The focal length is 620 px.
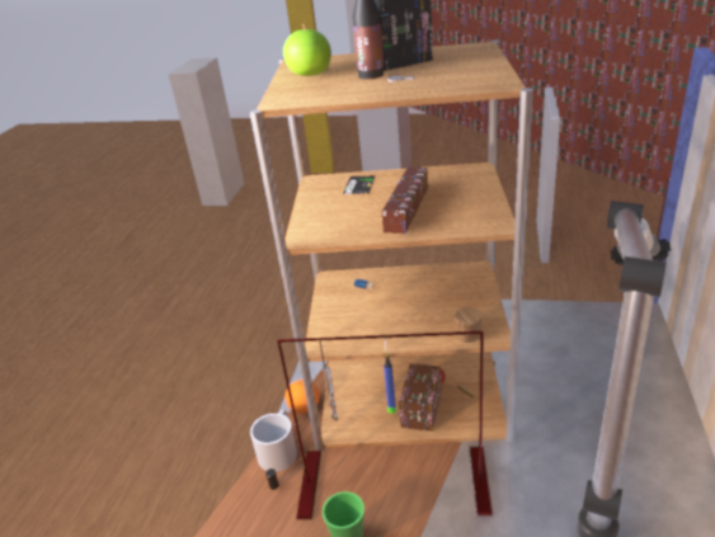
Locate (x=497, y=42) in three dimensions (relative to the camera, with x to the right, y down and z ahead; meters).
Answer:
(0.261, -0.422, 1.153)

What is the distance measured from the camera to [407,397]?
131.2 centimetres

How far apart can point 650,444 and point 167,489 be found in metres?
1.745

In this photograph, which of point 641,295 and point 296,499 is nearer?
point 641,295

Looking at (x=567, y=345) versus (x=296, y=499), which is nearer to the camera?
(x=296, y=499)

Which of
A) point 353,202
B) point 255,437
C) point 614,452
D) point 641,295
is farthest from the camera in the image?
point 255,437

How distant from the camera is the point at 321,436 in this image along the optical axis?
1309mm

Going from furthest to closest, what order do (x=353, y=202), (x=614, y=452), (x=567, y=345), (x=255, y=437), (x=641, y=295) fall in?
(x=567, y=345) > (x=255, y=437) > (x=353, y=202) > (x=614, y=452) > (x=641, y=295)

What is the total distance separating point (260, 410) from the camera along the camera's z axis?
261.0 centimetres

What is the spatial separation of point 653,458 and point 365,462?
1.895ft

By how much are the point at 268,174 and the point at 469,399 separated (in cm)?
72.0

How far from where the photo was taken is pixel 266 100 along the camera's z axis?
3.200 ft

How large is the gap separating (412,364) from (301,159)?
1.690 feet

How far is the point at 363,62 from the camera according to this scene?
101.0 centimetres

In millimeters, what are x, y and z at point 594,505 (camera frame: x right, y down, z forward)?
(400, 400, 1034)

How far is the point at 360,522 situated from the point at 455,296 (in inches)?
19.39

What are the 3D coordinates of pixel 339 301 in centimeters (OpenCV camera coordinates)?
(-3.8, 7.1, 134.3)

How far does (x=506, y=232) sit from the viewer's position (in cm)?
104.1

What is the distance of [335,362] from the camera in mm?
1546

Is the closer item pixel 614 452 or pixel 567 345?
pixel 614 452

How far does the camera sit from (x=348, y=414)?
1392 mm

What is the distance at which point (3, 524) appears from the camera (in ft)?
7.418

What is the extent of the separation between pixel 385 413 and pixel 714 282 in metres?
0.735
